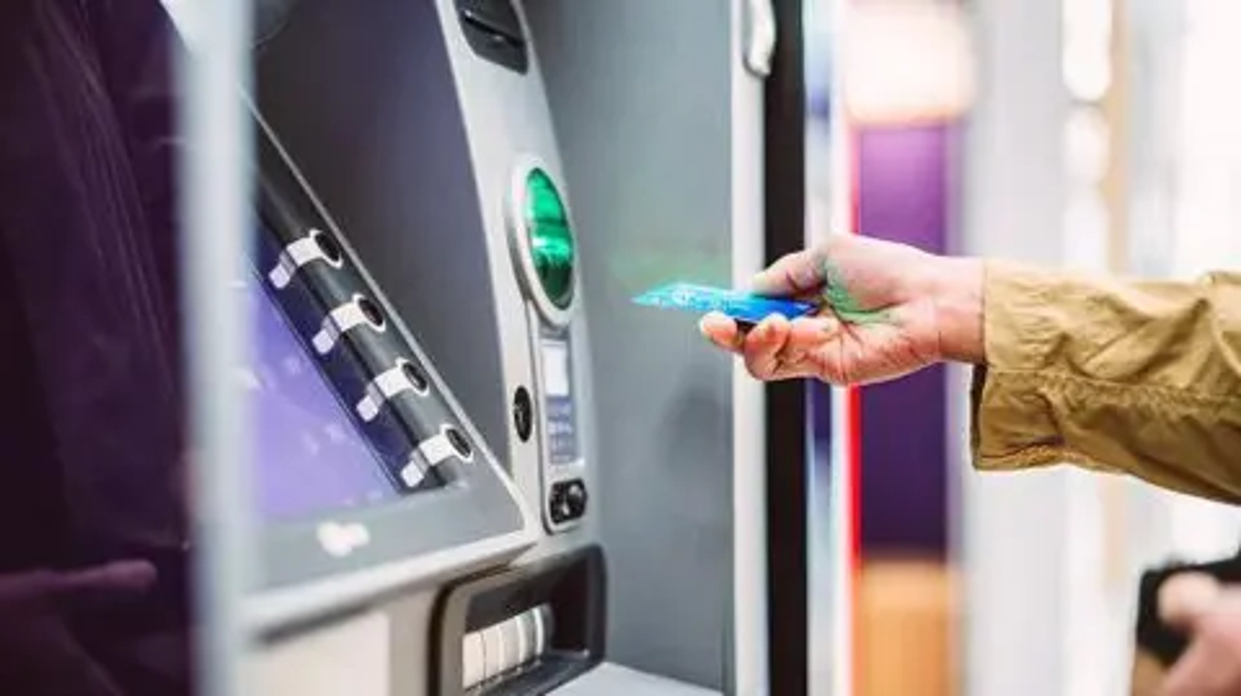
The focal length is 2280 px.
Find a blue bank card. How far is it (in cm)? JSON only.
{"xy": [722, 301], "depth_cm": 111.7}
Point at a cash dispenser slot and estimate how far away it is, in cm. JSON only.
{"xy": [523, 627], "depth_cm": 112.5}
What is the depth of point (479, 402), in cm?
110.6
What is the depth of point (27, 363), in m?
0.825
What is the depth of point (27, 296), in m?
0.825
